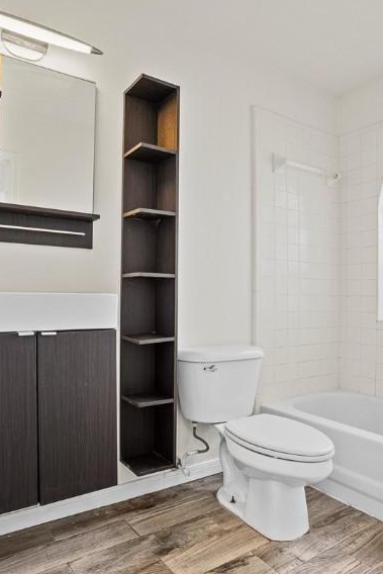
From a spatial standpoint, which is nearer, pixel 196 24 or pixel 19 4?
pixel 19 4

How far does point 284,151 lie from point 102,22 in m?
1.33

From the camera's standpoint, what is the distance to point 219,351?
7.12 ft

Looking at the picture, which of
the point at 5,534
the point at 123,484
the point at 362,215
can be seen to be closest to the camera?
the point at 5,534

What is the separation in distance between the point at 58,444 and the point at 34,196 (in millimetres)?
1043

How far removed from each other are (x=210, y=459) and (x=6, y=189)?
179 cm

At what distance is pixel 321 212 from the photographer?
9.90ft

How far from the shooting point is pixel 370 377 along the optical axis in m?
2.90

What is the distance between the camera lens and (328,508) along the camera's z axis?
2064 mm

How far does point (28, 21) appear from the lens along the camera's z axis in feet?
5.77

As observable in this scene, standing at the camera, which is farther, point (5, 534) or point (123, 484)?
point (123, 484)

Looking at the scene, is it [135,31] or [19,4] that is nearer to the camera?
[19,4]

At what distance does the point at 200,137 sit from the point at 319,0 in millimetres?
863

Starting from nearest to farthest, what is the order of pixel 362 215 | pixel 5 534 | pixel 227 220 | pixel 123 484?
pixel 5 534, pixel 123 484, pixel 227 220, pixel 362 215

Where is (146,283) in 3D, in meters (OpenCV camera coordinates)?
(-0.24, -0.02, 2.18)

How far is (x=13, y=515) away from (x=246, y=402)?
4.05 ft

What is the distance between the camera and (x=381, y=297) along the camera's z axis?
2895 mm

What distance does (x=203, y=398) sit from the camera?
211 cm

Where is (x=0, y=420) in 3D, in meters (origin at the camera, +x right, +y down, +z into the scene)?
(-0.68, 0.48, 1.44)

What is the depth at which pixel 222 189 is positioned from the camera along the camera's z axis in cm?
248

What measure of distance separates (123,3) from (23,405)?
1.97m

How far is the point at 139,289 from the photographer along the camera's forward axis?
2154 millimetres

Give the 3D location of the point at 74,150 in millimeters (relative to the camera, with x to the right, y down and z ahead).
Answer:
(-545, -633, 1920)
